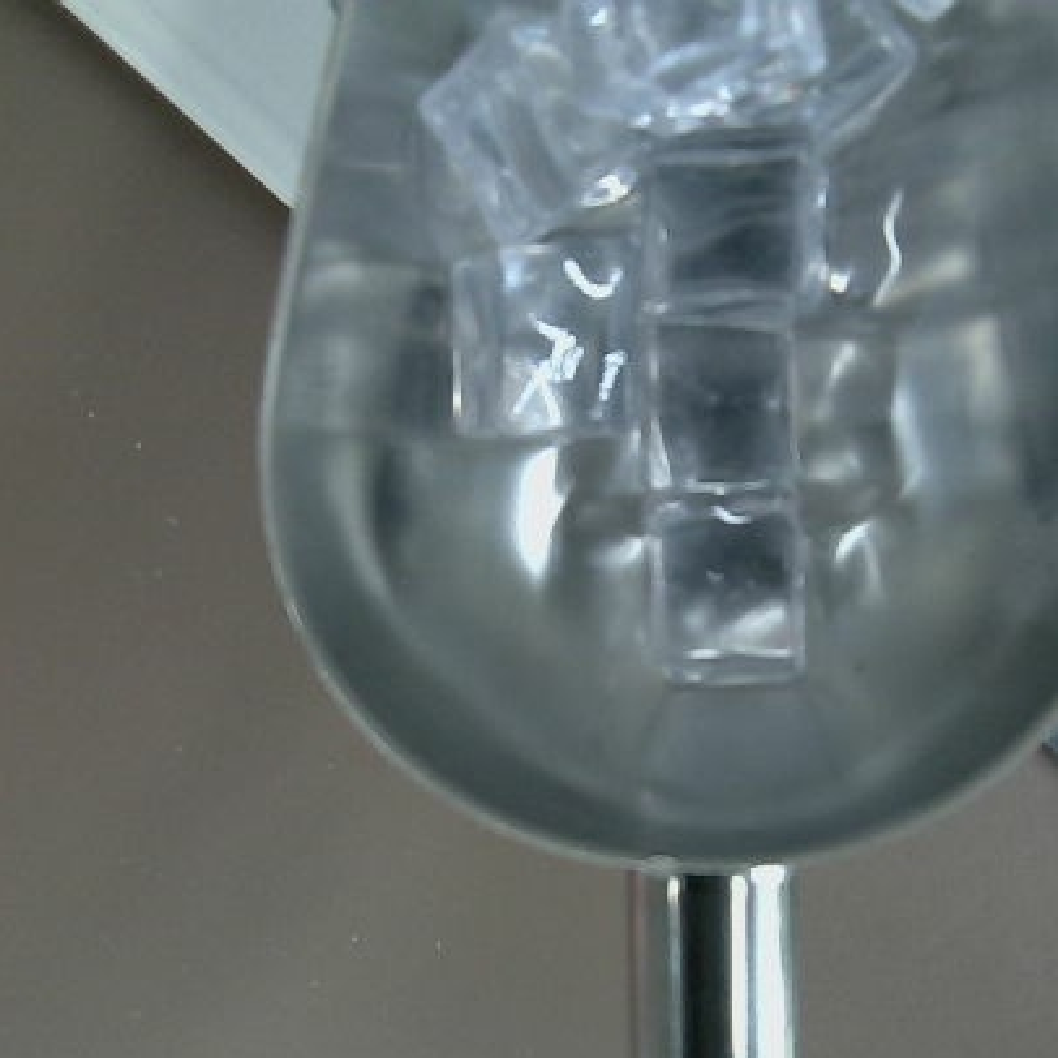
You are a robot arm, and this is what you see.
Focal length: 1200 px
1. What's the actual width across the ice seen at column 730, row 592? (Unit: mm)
It measures about 12 mm.
